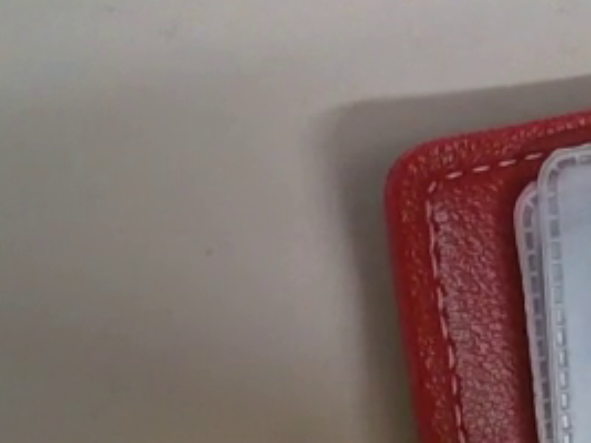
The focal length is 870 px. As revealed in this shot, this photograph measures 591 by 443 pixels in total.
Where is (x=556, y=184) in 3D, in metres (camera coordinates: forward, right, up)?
(0.084, 0.026, 0.004)

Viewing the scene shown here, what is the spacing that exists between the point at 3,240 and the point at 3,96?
13 millimetres

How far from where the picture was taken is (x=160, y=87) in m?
0.081

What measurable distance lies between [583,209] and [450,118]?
0.016m

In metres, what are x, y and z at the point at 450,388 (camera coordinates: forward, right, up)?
(0.085, 0.016, -0.017)

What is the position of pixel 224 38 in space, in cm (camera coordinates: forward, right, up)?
(8.2, -0.6, 1.7)

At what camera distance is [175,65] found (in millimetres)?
82

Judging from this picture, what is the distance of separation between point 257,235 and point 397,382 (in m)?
0.021

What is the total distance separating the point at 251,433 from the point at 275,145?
0.028m

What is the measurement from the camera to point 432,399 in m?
0.085

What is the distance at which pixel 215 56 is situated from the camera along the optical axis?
0.082m

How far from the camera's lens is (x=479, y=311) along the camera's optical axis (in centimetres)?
8.5

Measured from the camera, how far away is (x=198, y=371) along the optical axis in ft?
0.275

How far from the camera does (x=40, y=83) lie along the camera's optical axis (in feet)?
0.260

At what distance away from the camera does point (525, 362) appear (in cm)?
8.6

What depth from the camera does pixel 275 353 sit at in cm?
8.5
